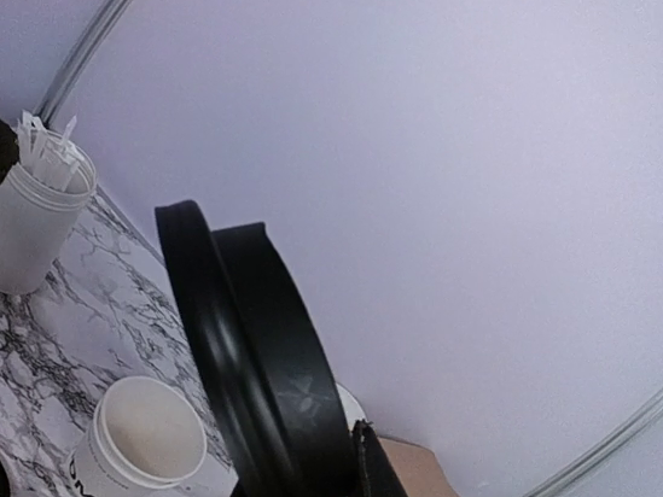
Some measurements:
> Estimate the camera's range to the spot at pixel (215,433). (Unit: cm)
46.2 centimeters.
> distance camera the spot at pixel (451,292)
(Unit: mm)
614 millimeters.
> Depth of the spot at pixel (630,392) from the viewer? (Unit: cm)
59.7 centimeters.
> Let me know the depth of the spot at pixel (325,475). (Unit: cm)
6.3 centimeters.
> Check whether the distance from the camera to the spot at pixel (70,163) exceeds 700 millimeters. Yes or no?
No.
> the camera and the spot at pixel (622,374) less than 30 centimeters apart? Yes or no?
No.
